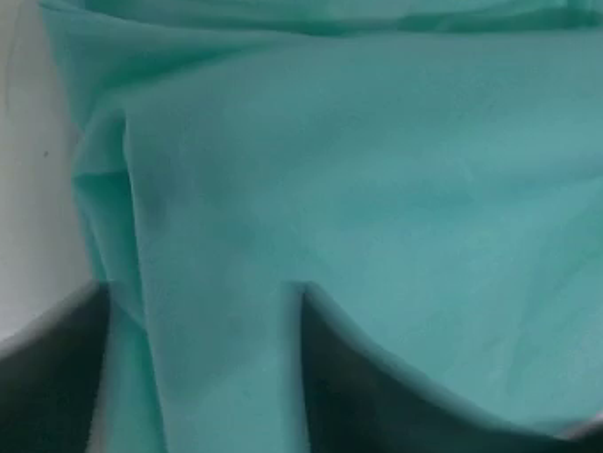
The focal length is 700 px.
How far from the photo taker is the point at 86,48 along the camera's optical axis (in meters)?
0.188

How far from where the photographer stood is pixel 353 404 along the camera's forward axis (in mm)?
87

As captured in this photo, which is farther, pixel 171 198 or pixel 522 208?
pixel 522 208

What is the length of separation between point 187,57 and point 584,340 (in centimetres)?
20.9

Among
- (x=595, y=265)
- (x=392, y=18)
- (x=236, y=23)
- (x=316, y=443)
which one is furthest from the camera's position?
(x=595, y=265)

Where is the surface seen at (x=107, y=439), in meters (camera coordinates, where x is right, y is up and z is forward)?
(-0.065, -0.072, 0.230)

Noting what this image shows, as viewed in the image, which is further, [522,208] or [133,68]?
[522,208]

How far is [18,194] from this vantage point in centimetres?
19.5

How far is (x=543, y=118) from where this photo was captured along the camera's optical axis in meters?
0.222

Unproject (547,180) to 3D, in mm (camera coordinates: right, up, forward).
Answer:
(84, 16, 251)

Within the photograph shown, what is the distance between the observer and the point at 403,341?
0.811ft

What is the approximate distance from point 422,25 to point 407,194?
68 millimetres

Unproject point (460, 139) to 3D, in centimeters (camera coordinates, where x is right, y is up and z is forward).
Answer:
(4.6, 2.6, 20.9)

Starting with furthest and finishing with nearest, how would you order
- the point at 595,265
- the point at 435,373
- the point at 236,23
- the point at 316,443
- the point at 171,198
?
the point at 595,265 → the point at 435,373 → the point at 236,23 → the point at 171,198 → the point at 316,443

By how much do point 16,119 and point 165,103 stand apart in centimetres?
5.0

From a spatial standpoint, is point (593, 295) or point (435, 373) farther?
point (593, 295)

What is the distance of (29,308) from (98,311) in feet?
0.270

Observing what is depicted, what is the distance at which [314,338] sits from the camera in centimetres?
12.1

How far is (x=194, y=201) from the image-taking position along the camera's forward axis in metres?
0.176

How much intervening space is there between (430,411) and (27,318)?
0.159 meters

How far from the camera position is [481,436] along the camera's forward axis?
2.95 inches

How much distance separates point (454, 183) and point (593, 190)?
0.085m

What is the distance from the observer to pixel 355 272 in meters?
0.218
